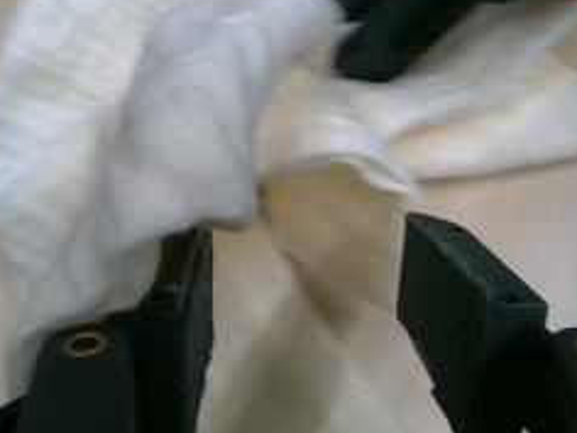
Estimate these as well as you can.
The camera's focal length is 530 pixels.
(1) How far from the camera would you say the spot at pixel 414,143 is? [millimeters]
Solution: 155mm.
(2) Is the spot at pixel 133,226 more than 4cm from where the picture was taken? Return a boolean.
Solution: True
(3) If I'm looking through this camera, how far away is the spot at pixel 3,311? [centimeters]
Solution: 13.4cm.
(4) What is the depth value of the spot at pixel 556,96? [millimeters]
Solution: 164mm.
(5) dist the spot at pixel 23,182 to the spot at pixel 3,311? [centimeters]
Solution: 3.5cm.
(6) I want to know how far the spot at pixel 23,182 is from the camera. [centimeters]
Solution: 14.0cm.
